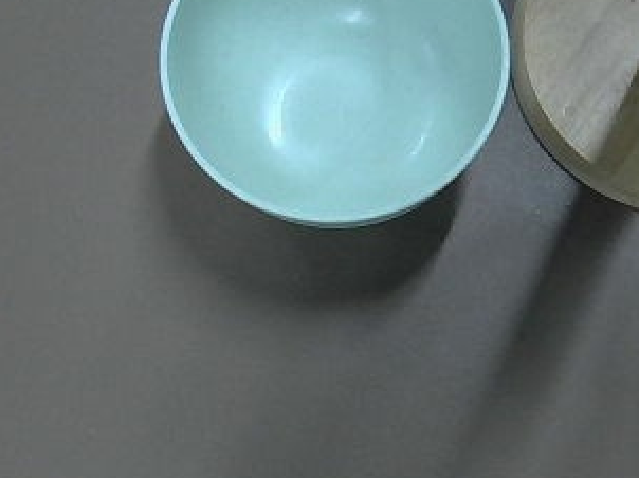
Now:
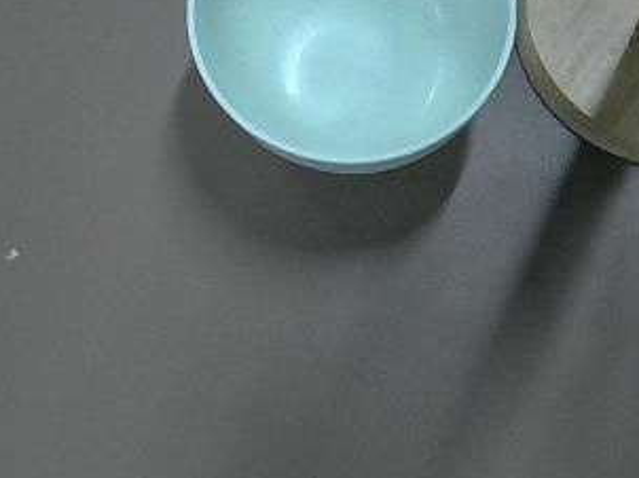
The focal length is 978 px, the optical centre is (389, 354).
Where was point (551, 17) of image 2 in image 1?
[549, 55]
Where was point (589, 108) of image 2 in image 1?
[589, 153]
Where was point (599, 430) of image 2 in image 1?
out of view
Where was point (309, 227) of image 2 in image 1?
[294, 278]
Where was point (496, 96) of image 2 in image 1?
[490, 142]
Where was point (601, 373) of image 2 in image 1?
[600, 434]
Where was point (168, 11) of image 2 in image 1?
[146, 47]
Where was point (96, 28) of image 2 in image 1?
[71, 66]
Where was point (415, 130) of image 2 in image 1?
[405, 177]
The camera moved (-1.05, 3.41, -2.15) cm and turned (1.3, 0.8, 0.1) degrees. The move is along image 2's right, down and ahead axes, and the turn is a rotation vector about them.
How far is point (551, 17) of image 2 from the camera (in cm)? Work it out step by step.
In image 1: (549, 55)
Lens distortion: small
Corrected for the turn = (549, 55) rotated by (-1.3, -0.8, -0.1) degrees = (533, 79)
Parallax in y = 79 - 17 = 62 px
Pixels from centre = 79 - 354 = -275 px
Depth = (focal length * move down - pixels from centre * move ahead) / parallax = (978 * 3.41 - (-275) * (-2.15)) / 62 = (3334.98 - 591.25) / 62 = 2743.73 / 62 = 44.3 cm
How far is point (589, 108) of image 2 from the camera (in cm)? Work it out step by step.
In image 1: (589, 153)
Lens distortion: small
Corrected for the turn = (589, 153) rotated by (-1.3, -0.8, -0.1) degrees = (574, 176)
Parallax in y = 176 - 108 = 68 px
Pixels from centre = 176 - 354 = -178 px
Depth = (focal length * move down - pixels from centre * move ahead) / parallax = (978 * 3.41 - (-178) * (-2.15)) / 68 = (3334.98 - 382.7) / 68 = 2952.28 / 68 = 43.4 cm
